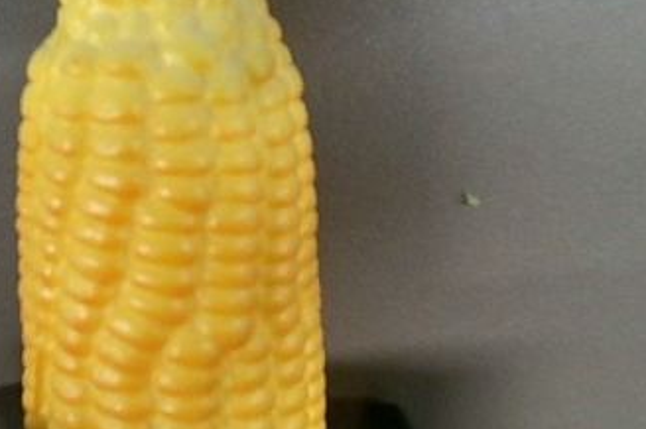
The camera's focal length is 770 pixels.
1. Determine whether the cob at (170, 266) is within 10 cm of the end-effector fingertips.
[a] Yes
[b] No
a
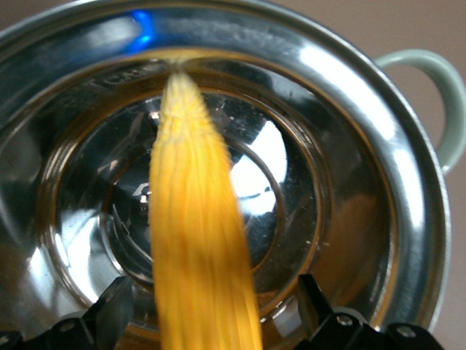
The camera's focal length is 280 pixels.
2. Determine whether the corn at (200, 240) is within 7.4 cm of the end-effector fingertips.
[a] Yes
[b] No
a
